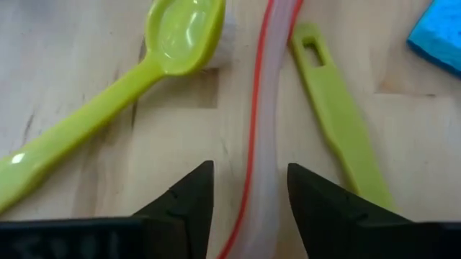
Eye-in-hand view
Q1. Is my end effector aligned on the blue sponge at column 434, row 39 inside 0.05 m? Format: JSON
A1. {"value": false}

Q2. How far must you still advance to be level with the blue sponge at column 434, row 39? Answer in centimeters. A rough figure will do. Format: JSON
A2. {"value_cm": 4}

